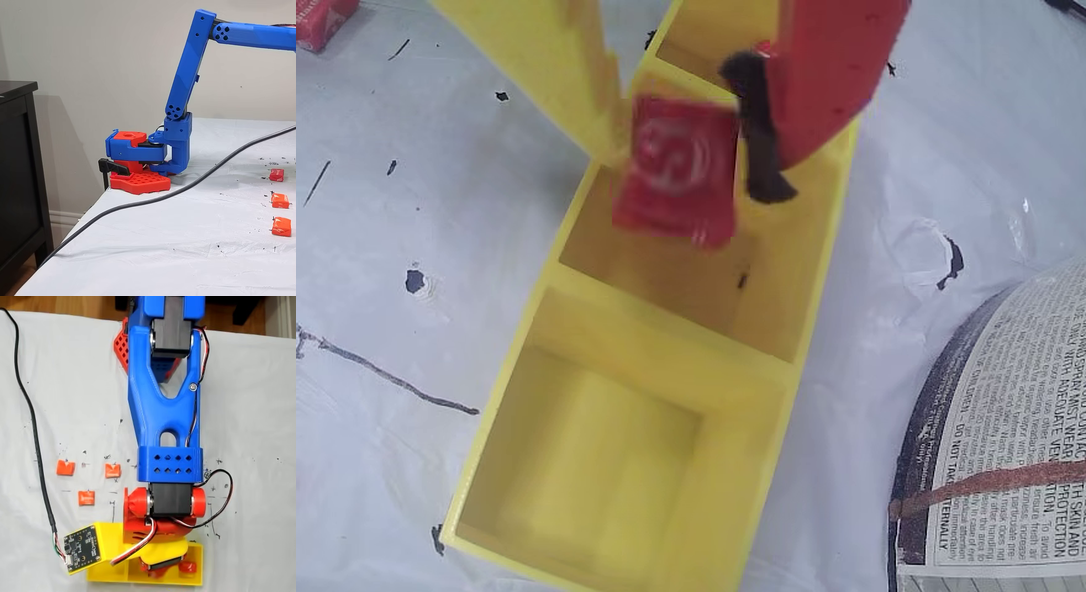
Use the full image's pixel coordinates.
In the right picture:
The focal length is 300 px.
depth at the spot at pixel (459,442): 18.4 cm
